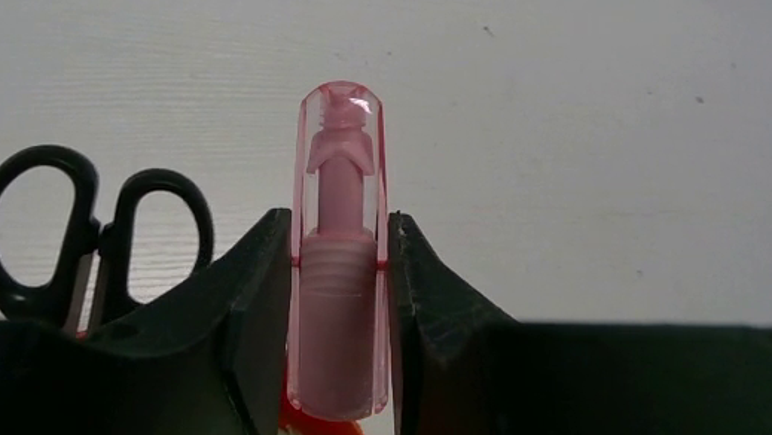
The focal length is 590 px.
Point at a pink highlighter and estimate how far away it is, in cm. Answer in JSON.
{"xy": [338, 338], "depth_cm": 14.0}
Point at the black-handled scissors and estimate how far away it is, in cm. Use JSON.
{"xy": [54, 303], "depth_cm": 16.6}
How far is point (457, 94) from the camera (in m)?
0.397
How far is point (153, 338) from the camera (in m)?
0.071
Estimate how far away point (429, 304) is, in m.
0.087
